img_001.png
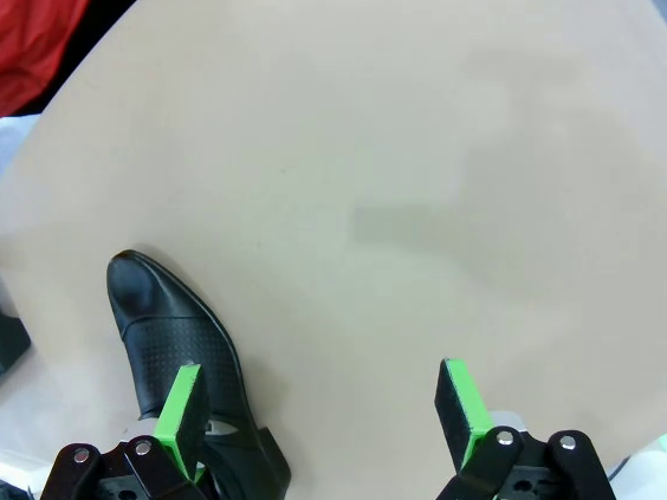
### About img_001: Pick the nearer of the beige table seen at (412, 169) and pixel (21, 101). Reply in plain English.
The beige table seen at (412, 169) is the nearer one.

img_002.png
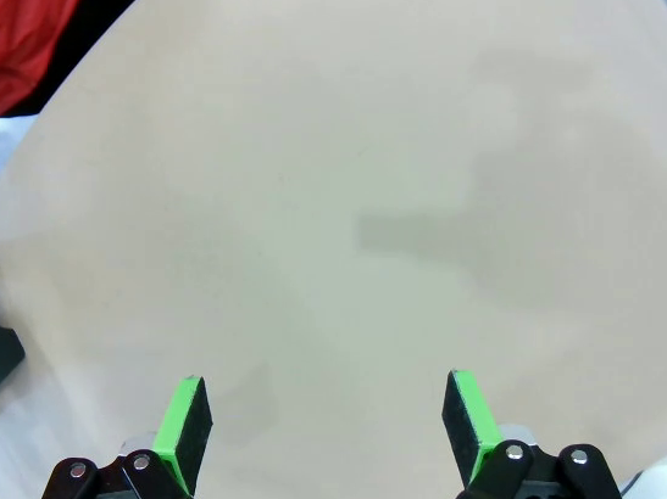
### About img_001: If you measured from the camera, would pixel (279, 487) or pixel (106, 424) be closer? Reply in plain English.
Pixel (279, 487) is the nearer one.

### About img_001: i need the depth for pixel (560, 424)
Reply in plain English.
It's about 12.0 inches away.

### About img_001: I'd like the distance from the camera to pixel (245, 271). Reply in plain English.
The depth is 13.7 inches.

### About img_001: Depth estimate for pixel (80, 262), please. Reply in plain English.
About 15.5 inches.

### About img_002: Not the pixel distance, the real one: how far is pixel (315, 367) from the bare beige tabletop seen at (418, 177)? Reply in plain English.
Approximately 6.6 inches.

